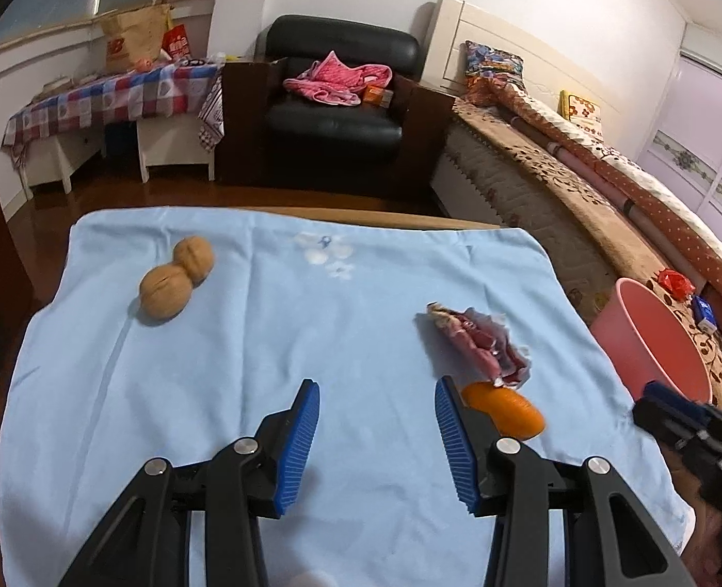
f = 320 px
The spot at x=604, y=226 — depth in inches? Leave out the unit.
21.5
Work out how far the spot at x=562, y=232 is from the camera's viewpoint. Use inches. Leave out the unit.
25.3
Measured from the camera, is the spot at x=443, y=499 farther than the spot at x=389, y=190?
no
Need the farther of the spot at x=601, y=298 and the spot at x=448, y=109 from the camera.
spot at x=448, y=109
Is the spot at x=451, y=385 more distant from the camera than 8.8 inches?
no
